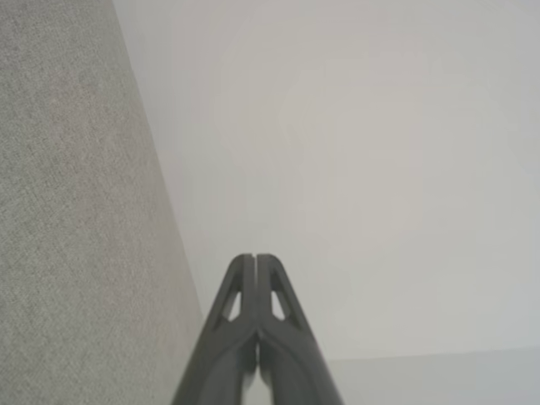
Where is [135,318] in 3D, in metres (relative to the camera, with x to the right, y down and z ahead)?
(-0.110, 0.095, 0.333)

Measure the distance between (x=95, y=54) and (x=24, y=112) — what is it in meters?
0.121

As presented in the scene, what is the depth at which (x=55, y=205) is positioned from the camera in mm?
242

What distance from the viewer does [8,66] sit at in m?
0.213

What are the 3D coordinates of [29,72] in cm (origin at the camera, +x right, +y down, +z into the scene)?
(-14.0, -7.6, 23.1)

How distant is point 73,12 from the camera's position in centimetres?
29.3

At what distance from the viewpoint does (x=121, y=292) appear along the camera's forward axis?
1.027ft

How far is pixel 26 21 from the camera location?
0.763 ft

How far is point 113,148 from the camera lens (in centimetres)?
33.0

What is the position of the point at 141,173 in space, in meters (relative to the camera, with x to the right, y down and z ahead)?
(-0.123, -0.028, 0.388)

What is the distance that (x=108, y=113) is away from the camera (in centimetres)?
33.1

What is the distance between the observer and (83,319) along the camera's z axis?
0.258 metres

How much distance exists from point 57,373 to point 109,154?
165 mm

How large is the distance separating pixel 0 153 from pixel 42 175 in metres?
0.033

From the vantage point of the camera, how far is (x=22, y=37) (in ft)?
0.745
